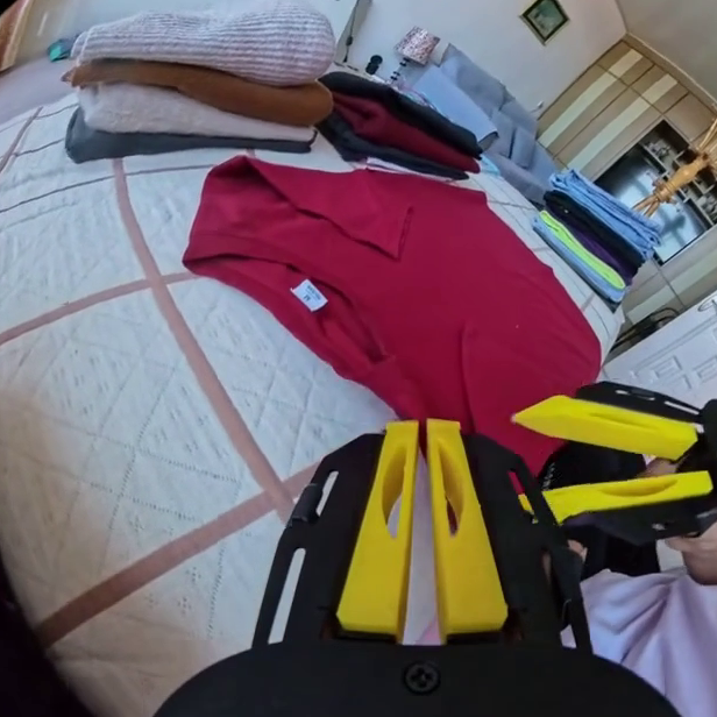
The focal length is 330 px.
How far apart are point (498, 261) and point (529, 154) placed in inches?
138.22

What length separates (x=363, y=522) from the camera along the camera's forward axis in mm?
77

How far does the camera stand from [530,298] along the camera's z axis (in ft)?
1.66

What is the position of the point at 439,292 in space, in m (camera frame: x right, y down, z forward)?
(0.092, -0.079, 0.376)

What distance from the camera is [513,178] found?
2403 millimetres

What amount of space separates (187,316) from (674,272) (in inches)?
168.25

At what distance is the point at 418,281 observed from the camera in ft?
1.22

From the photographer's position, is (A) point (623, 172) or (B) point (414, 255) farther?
(A) point (623, 172)

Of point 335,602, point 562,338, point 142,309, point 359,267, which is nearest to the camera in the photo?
point 335,602

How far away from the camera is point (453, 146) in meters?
0.60

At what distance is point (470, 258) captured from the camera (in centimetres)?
47.9

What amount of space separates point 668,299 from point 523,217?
10.789 feet

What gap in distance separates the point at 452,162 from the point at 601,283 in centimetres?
60.3

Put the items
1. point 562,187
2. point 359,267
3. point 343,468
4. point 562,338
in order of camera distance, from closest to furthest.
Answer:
point 343,468, point 359,267, point 562,338, point 562,187

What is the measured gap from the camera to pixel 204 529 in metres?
0.15

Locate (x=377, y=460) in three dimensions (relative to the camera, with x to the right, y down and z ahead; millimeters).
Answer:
(6, 32, 100)

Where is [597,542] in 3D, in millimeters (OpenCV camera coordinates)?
(325, 240, 316)

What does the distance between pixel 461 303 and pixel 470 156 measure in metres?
0.48

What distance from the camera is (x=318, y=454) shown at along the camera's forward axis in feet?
0.67

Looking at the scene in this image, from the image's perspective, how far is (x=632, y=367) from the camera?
190.0 cm

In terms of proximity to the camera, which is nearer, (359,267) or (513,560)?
(513,560)

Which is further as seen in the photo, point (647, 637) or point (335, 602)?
point (647, 637)

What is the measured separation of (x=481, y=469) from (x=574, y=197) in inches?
41.38
